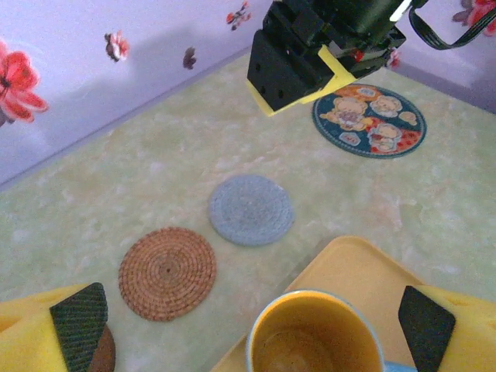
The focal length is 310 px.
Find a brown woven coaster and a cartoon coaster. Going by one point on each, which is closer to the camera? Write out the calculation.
Brown woven coaster: pixel (167, 271), depth ≈ 34.0 cm
Cartoon coaster: pixel (367, 120), depth ≈ 49.6 cm
Comparison: 34.0 < 49.6
Answer: brown woven coaster
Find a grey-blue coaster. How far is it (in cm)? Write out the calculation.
Pixel: (250, 209)
Opposite edges: (208, 210), (292, 210)
Apparent size = 292 − 208 = 84 px
Actual size ≈ 10.7 cm
Depth = focal length × actual size / apparent size = 310 × 10.7 / 84 = 39.5 cm
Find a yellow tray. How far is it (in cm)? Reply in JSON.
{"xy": [350, 269], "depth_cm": 34.1}
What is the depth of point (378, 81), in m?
0.57
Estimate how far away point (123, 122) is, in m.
0.52
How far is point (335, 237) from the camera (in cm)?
37.0
